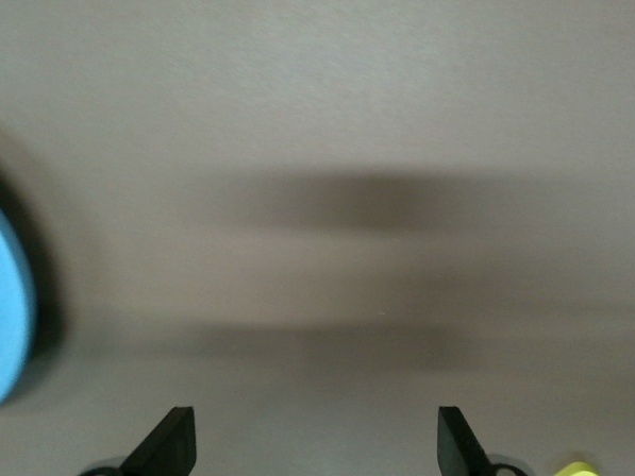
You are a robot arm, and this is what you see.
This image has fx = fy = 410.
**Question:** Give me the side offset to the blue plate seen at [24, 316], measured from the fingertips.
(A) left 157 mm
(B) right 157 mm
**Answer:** A

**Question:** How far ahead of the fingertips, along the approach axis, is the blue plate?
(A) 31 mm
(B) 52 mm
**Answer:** B

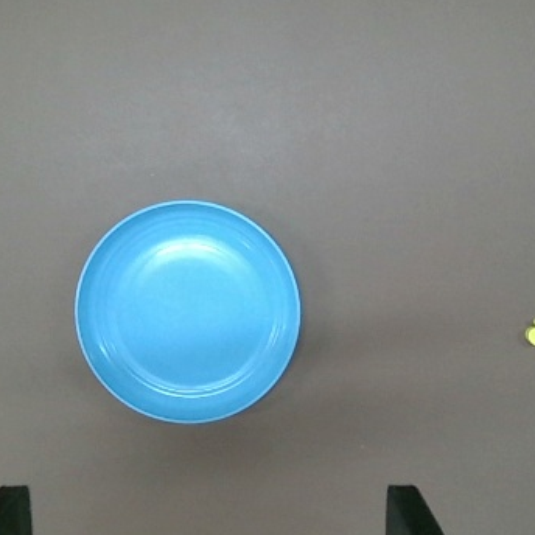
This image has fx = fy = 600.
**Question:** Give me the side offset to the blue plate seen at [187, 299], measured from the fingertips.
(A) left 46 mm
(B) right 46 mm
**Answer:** A

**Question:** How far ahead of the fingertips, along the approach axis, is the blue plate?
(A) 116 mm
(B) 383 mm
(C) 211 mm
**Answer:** B

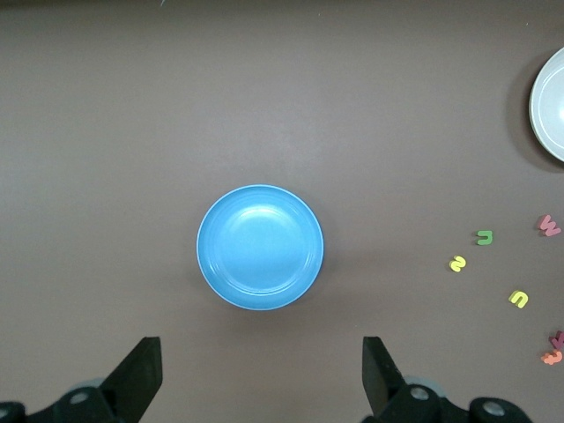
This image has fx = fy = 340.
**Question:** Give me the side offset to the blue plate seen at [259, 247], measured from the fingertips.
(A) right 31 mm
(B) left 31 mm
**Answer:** B

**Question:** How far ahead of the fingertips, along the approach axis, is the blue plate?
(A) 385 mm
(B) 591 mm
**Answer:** A

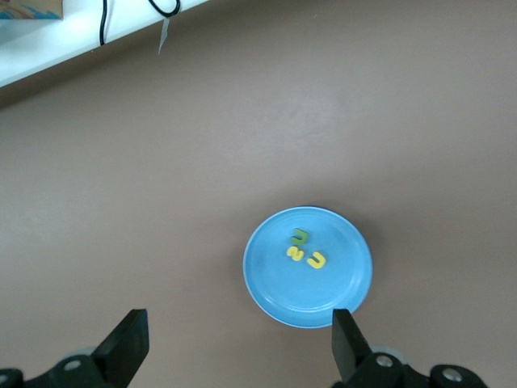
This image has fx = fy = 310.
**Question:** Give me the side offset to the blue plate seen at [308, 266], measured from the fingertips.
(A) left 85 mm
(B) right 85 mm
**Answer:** B

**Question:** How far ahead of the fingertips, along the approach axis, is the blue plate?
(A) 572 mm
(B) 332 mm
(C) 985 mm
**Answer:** B

